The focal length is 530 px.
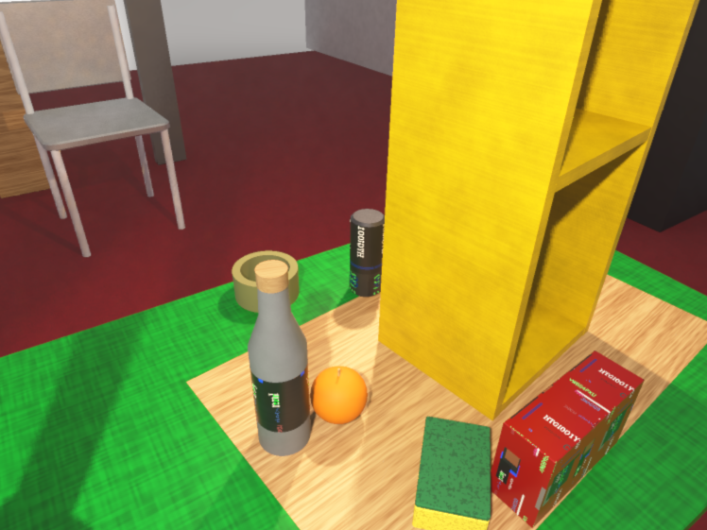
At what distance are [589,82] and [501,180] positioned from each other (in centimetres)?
23.9

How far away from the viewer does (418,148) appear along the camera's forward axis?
559 millimetres

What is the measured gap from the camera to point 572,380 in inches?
21.61

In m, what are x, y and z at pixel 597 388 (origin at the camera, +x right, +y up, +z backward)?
(0.252, -0.128, -0.539)

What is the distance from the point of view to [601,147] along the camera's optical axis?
21.04 inches

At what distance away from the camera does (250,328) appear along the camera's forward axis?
76.9cm

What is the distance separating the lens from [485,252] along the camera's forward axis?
544mm

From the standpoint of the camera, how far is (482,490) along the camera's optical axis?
511 mm

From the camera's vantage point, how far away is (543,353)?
710mm

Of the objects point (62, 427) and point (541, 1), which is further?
point (62, 427)

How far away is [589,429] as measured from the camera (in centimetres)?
49.6

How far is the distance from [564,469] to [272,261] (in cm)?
33.9

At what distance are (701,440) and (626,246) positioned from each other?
1772mm

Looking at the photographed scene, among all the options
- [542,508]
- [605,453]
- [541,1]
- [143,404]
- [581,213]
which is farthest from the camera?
[581,213]

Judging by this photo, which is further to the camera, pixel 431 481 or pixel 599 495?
pixel 599 495

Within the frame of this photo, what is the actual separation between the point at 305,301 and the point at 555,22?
1.767 feet

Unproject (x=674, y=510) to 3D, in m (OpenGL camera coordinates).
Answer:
(0.331, -0.254, -0.540)
